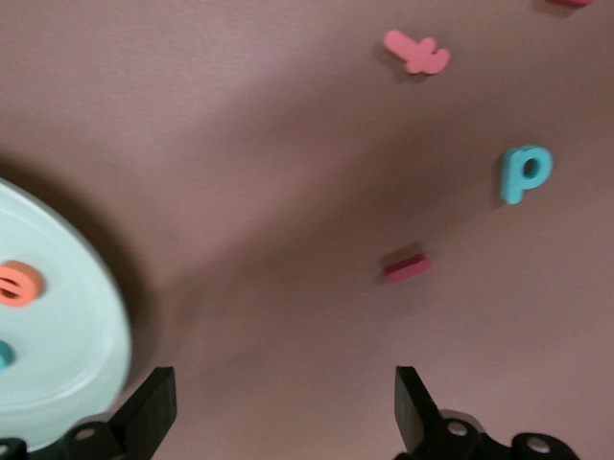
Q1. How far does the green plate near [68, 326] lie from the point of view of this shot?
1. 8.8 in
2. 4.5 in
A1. 1.

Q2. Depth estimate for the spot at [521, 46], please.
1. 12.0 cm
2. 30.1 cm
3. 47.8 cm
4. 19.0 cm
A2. 4.

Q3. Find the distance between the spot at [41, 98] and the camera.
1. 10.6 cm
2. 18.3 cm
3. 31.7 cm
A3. 2.

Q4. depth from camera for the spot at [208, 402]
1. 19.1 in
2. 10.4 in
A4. 2.

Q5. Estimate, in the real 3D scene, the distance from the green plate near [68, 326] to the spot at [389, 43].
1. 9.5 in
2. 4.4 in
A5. 1.

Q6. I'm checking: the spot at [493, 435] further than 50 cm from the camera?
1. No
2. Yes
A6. 1.

